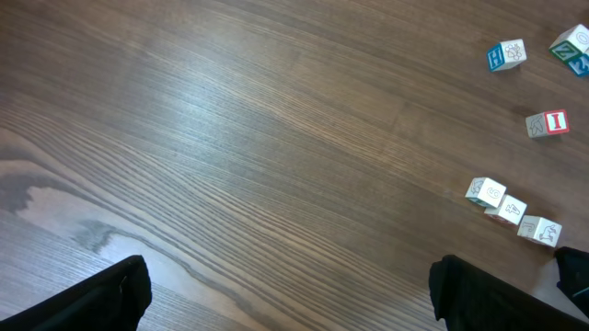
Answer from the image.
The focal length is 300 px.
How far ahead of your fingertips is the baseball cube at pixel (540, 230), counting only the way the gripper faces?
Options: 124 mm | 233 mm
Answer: 233 mm
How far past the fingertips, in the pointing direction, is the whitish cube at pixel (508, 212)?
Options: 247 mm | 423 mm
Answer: 247 mm
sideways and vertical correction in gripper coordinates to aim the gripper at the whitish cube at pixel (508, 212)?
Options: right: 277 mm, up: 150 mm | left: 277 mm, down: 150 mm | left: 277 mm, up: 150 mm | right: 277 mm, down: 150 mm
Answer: right: 277 mm, down: 150 mm
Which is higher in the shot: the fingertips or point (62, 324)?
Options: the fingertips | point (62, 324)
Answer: the fingertips
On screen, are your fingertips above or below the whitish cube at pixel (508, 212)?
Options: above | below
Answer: below
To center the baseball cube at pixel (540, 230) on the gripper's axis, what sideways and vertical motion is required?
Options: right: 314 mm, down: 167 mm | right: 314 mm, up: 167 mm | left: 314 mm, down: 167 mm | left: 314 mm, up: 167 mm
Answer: right: 314 mm, down: 167 mm
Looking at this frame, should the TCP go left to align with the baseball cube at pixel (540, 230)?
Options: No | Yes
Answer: No
